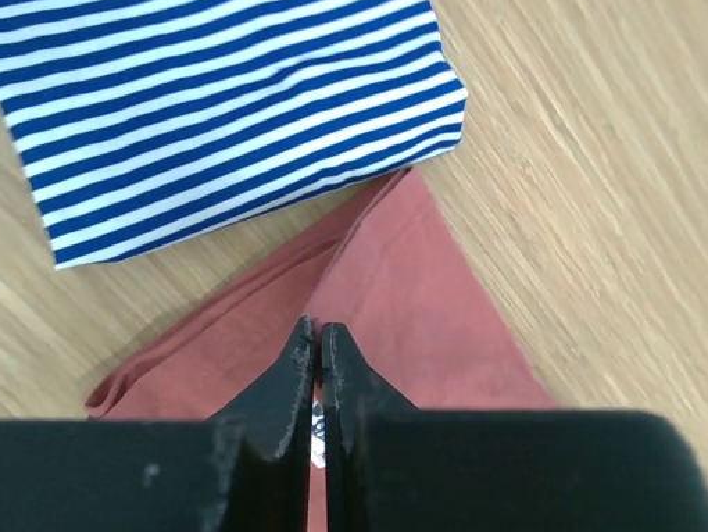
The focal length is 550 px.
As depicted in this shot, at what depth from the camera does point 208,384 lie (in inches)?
9.88

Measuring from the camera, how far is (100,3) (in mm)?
208

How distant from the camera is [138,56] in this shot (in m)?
0.213

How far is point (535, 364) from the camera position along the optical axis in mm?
315

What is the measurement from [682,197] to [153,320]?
323mm

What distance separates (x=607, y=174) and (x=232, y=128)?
0.226 metres

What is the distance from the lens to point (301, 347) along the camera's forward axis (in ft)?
0.403

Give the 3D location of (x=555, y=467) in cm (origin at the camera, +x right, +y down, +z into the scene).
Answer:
(1.2, 1.2, 3.2)

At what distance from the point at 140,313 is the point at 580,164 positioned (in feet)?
0.832

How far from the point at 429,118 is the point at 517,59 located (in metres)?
0.092

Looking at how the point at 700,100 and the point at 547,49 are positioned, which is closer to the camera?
the point at 547,49

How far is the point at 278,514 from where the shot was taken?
52mm

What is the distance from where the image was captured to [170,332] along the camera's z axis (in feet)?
0.802

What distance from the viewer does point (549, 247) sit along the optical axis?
1.033 ft

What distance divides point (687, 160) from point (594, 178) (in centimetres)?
7.5

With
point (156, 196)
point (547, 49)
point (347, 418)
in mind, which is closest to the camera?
point (347, 418)

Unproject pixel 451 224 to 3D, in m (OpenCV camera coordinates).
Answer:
(0.052, -0.022, 0.293)

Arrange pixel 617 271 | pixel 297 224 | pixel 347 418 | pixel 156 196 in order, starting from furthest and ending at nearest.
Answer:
pixel 617 271
pixel 297 224
pixel 156 196
pixel 347 418

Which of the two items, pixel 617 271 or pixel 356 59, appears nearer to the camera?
pixel 356 59

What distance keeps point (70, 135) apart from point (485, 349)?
220 millimetres

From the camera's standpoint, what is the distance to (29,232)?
0.734 feet

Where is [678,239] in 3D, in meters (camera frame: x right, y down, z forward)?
(0.204, -0.017, 0.349)
